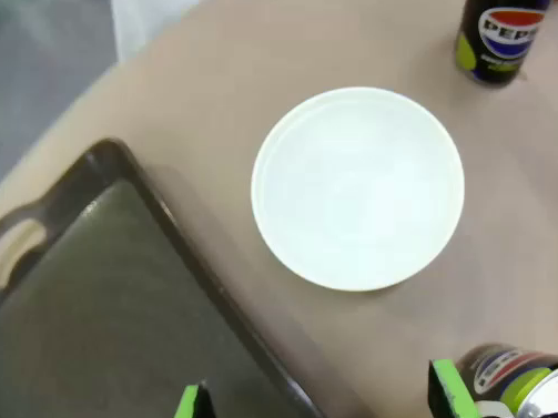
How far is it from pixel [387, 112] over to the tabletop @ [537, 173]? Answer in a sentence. The direct distance between pixel [387, 112] and the tabletop @ [537, 173] works out to 4.6 in.
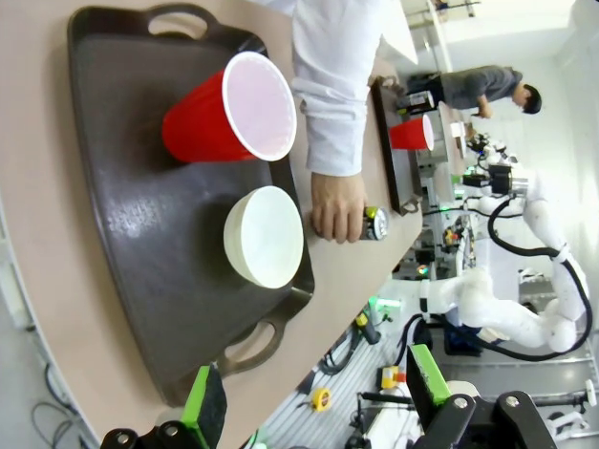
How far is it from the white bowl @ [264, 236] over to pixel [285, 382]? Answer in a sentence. The direct distance between the white bowl @ [264, 236] and pixel [285, 382] works out to 9.2 in.
